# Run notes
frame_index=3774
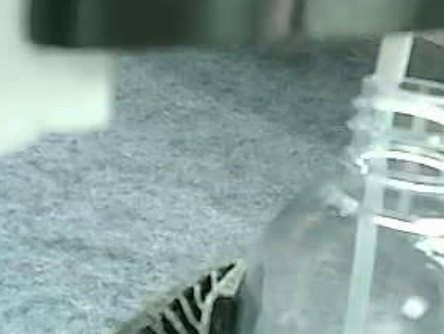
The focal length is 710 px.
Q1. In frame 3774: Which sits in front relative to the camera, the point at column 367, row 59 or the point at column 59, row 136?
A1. the point at column 59, row 136

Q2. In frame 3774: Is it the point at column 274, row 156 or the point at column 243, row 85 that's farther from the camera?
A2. the point at column 243, row 85

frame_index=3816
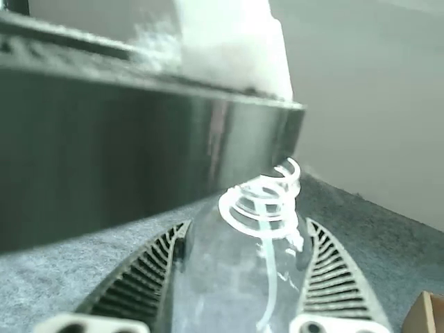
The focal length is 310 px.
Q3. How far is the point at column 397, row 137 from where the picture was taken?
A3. about 0.408 m

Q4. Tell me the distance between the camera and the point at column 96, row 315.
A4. about 0.070 m

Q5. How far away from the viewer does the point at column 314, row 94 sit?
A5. about 0.436 m

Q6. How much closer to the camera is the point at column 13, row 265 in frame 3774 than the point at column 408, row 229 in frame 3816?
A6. 0.115 m

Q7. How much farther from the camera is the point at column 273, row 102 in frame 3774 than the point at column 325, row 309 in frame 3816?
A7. 0.322 m

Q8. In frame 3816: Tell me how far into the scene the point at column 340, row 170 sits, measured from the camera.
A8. about 0.457 m

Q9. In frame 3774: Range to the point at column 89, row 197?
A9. about 0.329 m

